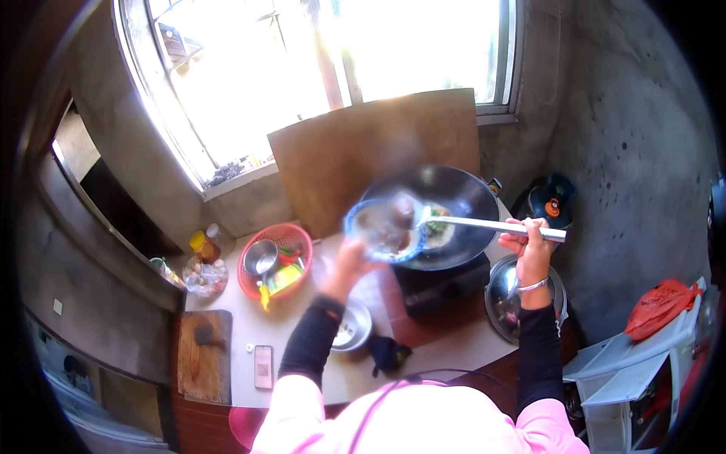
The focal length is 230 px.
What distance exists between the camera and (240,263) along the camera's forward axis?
811mm

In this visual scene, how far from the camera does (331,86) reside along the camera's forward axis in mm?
683

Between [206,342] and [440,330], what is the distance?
2.853 feet

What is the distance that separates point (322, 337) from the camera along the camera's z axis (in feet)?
1.17

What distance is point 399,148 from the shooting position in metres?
0.81

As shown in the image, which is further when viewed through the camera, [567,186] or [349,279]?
[567,186]

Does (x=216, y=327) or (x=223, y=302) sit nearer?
(x=216, y=327)

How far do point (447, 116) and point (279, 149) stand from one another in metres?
0.63

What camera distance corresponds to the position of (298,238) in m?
0.92

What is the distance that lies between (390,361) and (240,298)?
652 millimetres

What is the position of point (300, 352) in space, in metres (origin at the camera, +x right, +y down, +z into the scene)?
(-0.119, 0.196, 0.330)

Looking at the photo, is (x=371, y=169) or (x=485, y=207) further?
(x=371, y=169)

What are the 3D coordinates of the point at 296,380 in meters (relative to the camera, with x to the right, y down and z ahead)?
(-0.119, 0.229, 0.290)

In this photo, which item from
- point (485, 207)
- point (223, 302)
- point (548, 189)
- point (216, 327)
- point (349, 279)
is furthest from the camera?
point (548, 189)

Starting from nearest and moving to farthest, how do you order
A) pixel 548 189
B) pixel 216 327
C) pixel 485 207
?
pixel 485 207
pixel 216 327
pixel 548 189

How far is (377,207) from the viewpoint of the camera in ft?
1.80

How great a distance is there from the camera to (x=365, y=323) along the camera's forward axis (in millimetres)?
659

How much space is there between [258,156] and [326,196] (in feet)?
1.17

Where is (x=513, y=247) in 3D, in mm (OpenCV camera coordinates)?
(230, 25, 334)

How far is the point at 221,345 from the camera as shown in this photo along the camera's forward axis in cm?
65.1

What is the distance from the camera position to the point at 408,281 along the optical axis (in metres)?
0.65

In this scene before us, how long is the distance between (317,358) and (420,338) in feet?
1.31

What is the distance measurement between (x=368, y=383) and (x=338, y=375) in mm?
105
